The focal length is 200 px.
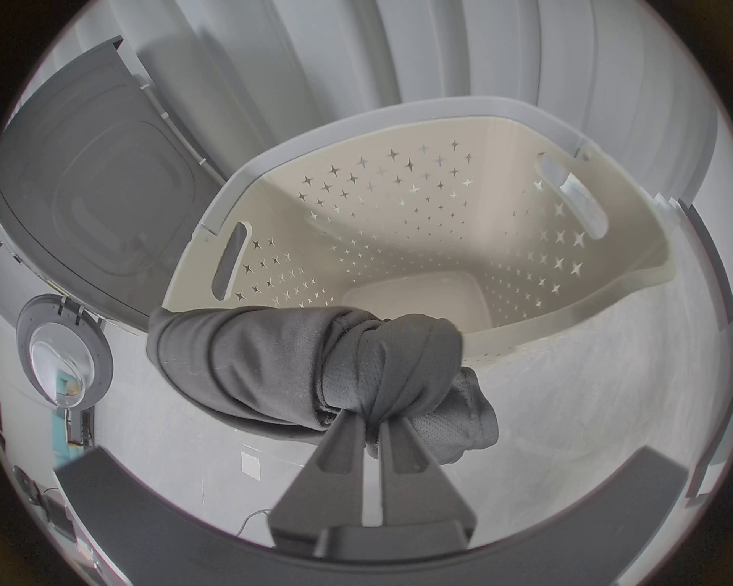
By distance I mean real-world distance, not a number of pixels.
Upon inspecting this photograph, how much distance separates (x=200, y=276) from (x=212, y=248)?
3.7 centimetres

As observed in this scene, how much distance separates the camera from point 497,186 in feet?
0.704

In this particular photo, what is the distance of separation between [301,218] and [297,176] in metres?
0.074

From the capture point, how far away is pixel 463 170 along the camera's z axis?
0.215 meters

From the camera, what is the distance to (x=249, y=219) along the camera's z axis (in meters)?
0.235

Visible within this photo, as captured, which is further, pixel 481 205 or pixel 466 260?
pixel 466 260

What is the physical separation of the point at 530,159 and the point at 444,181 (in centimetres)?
11.0

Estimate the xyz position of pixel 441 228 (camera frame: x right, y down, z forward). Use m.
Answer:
(0.123, -0.106, 0.307)

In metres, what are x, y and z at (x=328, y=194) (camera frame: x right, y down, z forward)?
(-0.055, -0.141, 0.266)

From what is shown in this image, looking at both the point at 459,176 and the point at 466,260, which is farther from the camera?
the point at 466,260

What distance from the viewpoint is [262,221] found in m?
0.253

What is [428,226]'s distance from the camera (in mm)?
307

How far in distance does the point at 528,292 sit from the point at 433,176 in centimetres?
20.2

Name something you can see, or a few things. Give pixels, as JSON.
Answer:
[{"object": "dark grey garment", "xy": [306, 366]}]

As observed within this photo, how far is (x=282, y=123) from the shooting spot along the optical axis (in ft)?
1.272

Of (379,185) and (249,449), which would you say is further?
(249,449)

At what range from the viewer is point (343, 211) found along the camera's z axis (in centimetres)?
29.1

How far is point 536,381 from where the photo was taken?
293 mm
